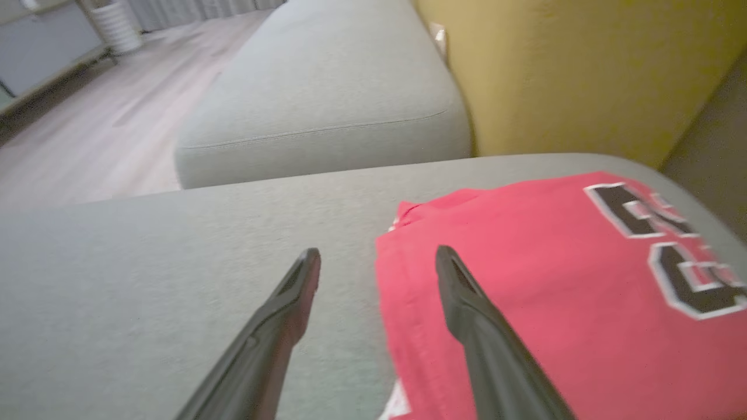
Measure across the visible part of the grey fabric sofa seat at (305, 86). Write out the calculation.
Actual size ≈ 49.0 cm
Edge pixels: (204, 98), (447, 71)
Size in pixels = √((447 - 204)² + (98 - 71)²) = 244 px
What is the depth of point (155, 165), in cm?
112.4
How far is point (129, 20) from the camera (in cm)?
243.6
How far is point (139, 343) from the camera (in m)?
0.202
